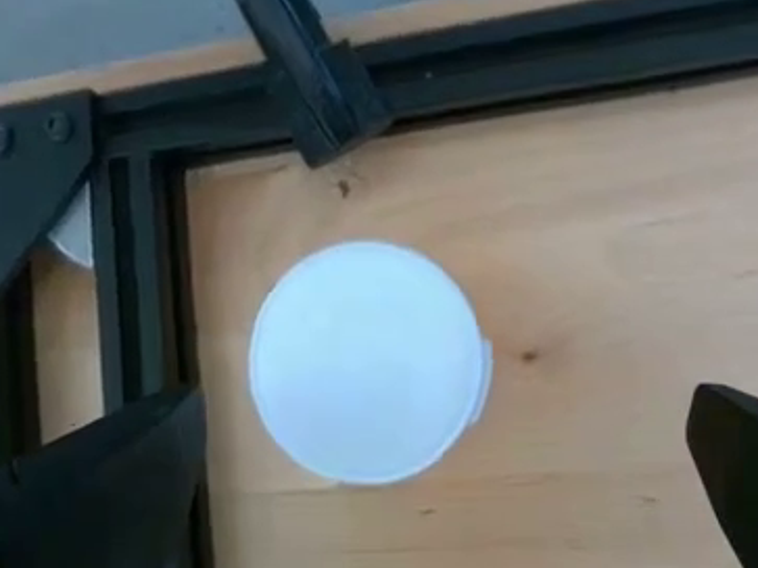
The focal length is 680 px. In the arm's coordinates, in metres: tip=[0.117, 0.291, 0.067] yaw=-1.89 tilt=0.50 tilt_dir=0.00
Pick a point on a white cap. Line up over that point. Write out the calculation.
White cap: pixel (368, 345)
Going straight down, the gripper lands at: (449, 422)
Gap right in the image ≈ -0.015 m
Gap up in the image ≈ 0.013 m
Image right, in the arm's axes = (cos(yaw), sin(yaw)) = (cos(-1.89), sin(-1.89)) = (-0.314, -0.949)
Image up, in the arm's axes = (-sin(yaw), cos(yaw)) = (0.949, -0.314)
Move = gap right × image right + gap up × image up = -0.015 × (-0.314, -0.949) + 0.013 × (0.949, -0.314) = (0.017, 0.010) m
New position = tip + move = (0.117, 0.291) + (0.017, 0.010) = (0.134, 0.301) m
Length of the move = √(0.017² + 0.010²) = 0.01972 m
Lined up before the move (within 0.02 m)? 0.01972 < 0.02, so yes
